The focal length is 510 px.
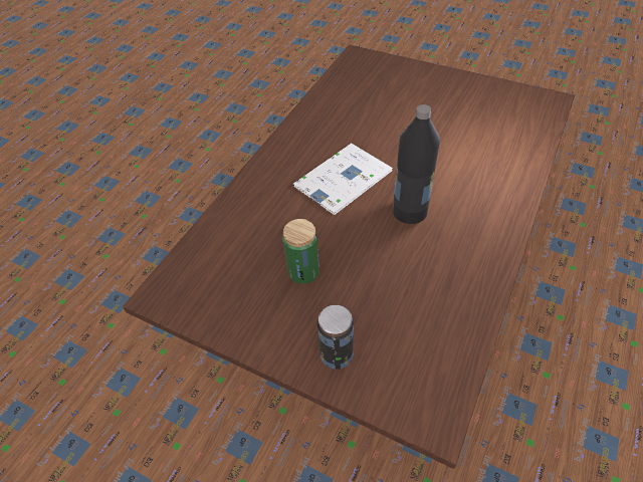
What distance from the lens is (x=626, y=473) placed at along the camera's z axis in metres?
1.67

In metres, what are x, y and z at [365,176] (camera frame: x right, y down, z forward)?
(0.118, -0.175, 1.369)

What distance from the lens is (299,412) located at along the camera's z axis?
72.57 inches

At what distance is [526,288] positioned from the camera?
214.0 centimetres

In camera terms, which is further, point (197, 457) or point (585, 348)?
point (585, 348)

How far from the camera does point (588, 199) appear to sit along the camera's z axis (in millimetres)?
2449

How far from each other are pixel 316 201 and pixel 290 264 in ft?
0.88

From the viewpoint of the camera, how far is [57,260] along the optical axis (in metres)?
2.34

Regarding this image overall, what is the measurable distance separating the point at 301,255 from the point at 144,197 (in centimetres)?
175.1

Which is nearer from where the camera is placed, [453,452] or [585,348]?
[453,452]

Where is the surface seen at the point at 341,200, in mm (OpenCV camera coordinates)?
(51, -105, 1316)

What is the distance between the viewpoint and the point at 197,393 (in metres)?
1.91

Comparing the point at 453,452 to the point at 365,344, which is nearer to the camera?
the point at 453,452

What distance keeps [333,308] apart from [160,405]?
1.22 m

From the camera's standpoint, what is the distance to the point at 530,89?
1.60 meters

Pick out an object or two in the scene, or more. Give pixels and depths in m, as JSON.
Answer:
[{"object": "book", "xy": [343, 178], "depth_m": 1.368}, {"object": "jar", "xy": [301, 251], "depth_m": 1.067}, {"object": "bottle", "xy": [416, 168], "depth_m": 1.124}]

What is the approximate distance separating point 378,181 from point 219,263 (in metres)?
0.48

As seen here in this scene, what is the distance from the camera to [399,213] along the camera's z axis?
1257mm
